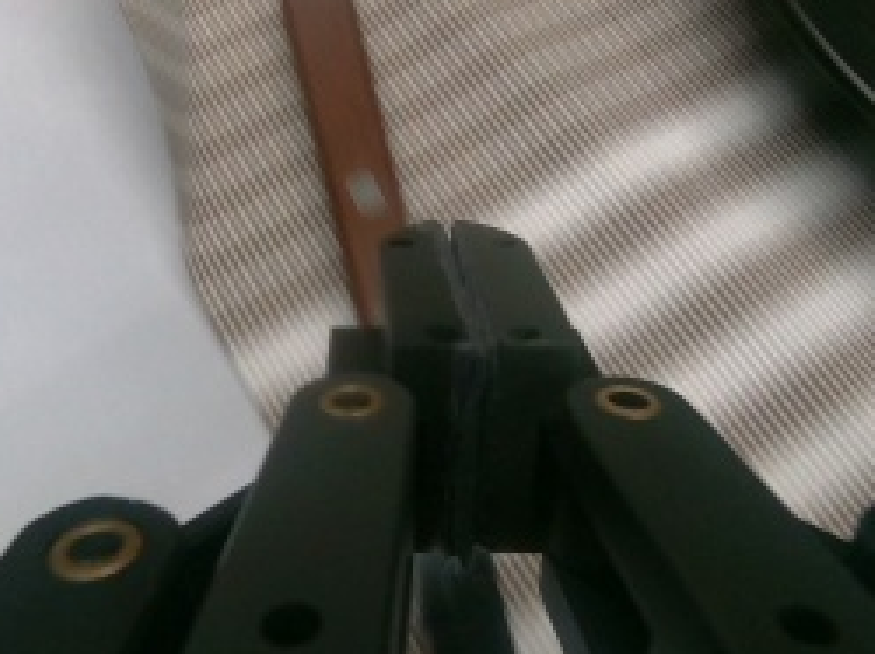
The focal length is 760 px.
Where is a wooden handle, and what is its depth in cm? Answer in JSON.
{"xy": [320, 15], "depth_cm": 16.5}
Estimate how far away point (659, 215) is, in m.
0.153
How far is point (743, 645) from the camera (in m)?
0.051
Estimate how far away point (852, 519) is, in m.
0.133
